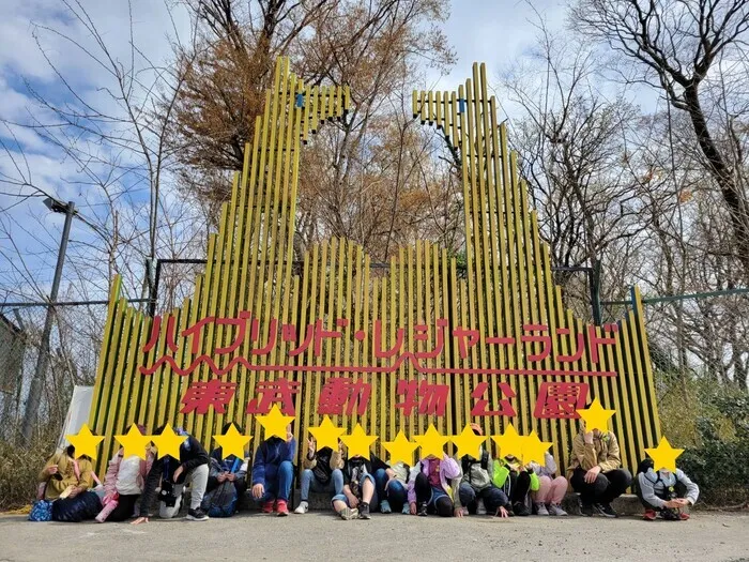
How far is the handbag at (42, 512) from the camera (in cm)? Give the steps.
Opposite edges: (28, 514), (52, 514)
Physical size: about 23.2 cm
Size in the image = 52 - 28 = 24 px
Focal length: about 530 px
Distance = focal length * physical size / size in the image = 530 * 23.2 / 24 = 512.3 cm
